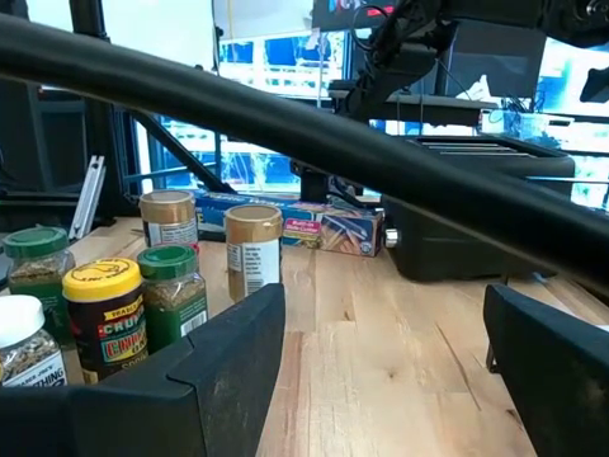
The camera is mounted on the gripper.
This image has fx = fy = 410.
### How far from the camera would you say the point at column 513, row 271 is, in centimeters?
51.8 centimeters

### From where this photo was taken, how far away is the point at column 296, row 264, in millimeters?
586 millimeters

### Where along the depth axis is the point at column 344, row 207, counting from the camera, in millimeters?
642 millimeters

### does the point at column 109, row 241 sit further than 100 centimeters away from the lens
no

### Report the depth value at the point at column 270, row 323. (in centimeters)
9.2 centimeters

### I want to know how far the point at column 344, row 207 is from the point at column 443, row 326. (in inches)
10.4 inches

